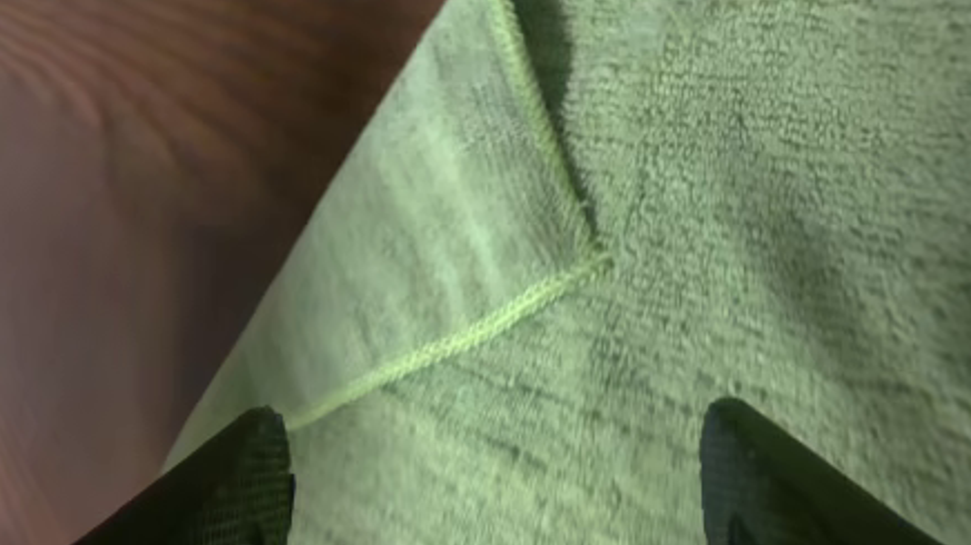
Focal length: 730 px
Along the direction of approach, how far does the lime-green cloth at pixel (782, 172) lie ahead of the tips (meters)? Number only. 0.060
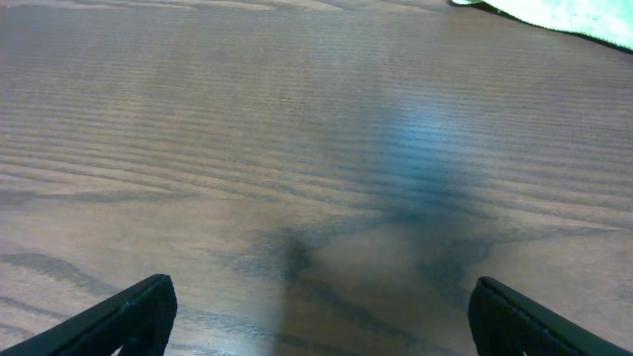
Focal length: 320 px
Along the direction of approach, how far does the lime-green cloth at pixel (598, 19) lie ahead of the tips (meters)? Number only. 0.203
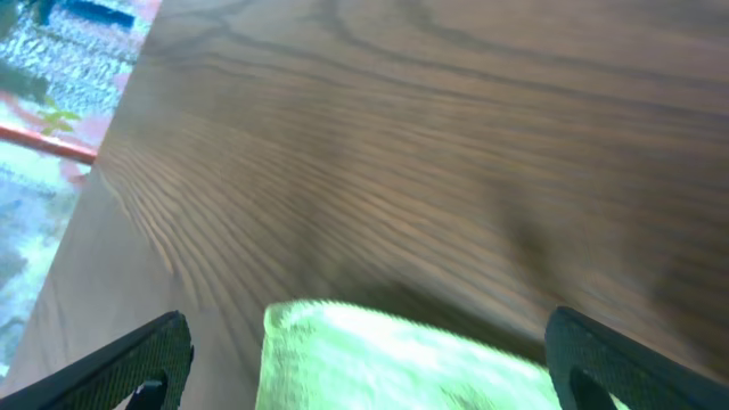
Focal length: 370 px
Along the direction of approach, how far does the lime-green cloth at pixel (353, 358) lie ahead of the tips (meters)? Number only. 0.051
